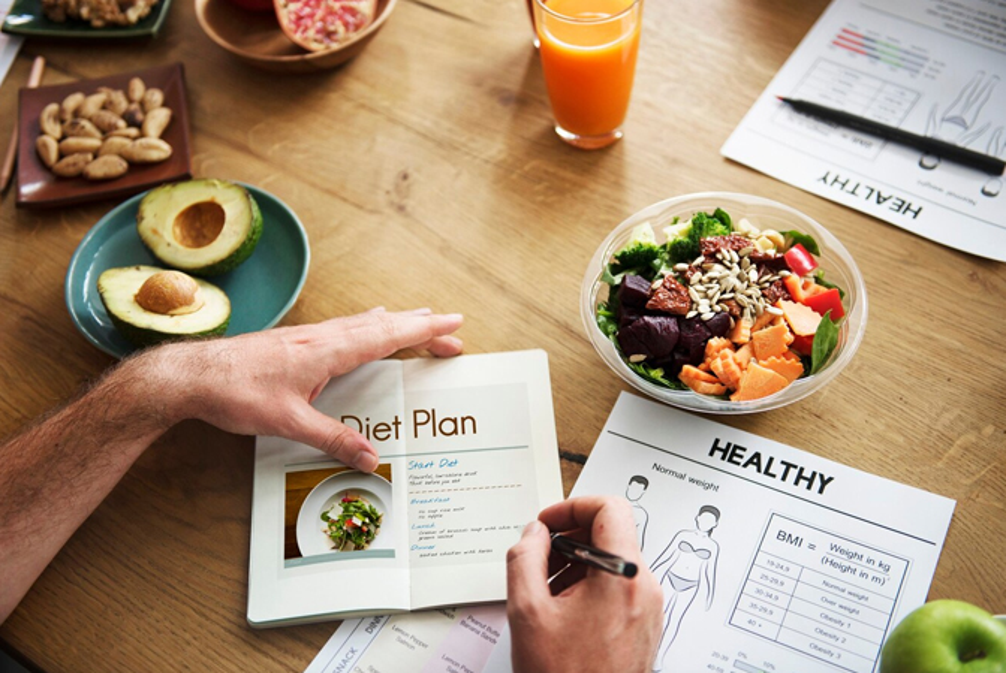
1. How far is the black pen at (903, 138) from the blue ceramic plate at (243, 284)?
45.5 centimeters
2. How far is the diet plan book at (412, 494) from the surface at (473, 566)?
5.8 centimeters
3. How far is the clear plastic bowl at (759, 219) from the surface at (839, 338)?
10.4 centimeters
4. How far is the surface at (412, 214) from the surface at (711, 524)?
29.9 centimeters
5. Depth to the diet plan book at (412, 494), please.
64.3 centimeters
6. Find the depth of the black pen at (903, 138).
74.3 centimeters
